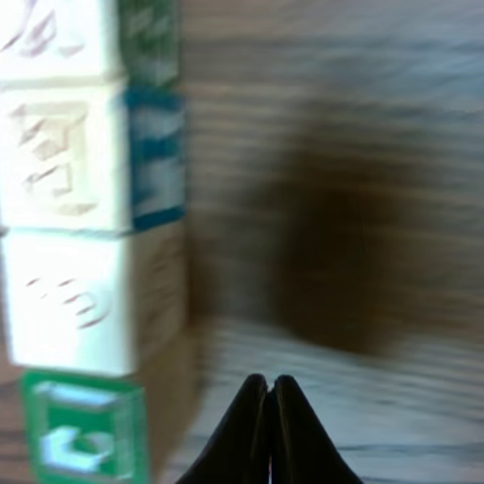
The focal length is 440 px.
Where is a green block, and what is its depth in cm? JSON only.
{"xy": [85, 410], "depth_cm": 9.7}
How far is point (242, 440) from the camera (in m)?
0.07
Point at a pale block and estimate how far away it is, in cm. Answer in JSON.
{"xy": [93, 288], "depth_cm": 9.1}
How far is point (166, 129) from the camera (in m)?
0.10
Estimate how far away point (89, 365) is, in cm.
9.4
